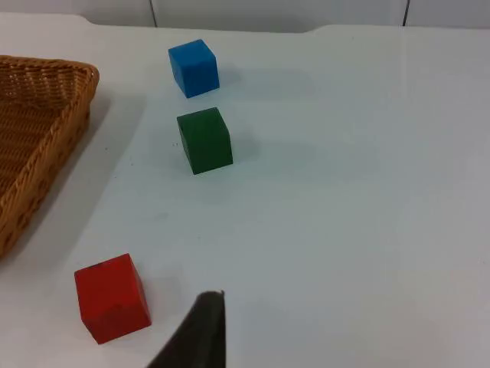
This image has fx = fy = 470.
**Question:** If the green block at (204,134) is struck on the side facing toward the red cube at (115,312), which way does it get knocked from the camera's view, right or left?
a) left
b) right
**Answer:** b)

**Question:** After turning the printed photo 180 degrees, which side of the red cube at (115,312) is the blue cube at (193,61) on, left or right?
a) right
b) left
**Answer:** b)

